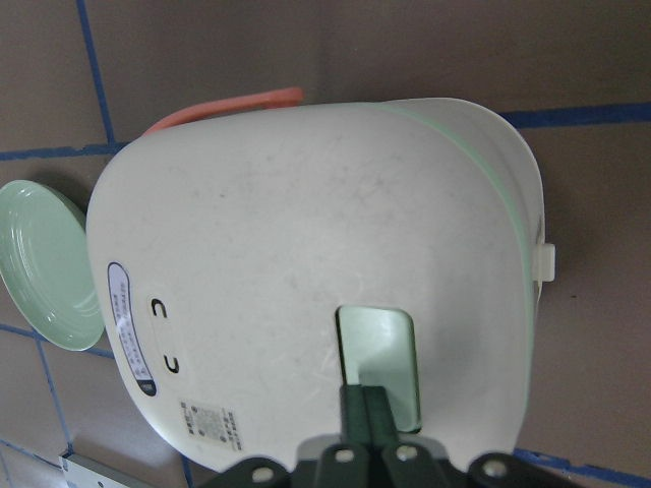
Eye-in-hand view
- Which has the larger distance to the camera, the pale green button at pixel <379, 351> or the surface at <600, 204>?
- The surface at <600, 204>
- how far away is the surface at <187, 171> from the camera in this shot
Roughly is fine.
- 0.17 m
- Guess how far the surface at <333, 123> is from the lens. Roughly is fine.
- 0.15 m
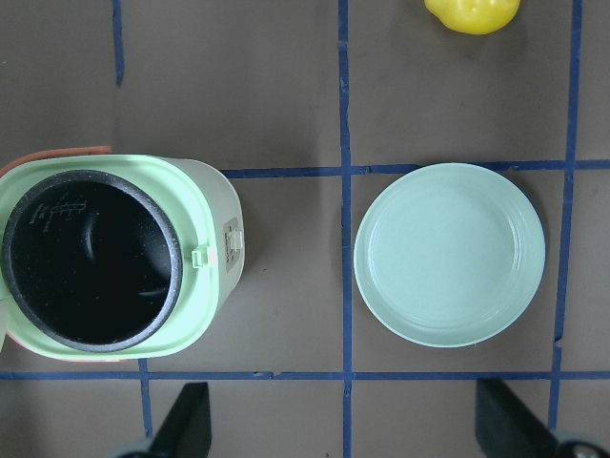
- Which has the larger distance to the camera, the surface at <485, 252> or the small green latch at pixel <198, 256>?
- The surface at <485, 252>
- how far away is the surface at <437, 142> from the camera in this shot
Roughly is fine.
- 0.47 m
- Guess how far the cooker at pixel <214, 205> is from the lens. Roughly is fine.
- 0.36 m
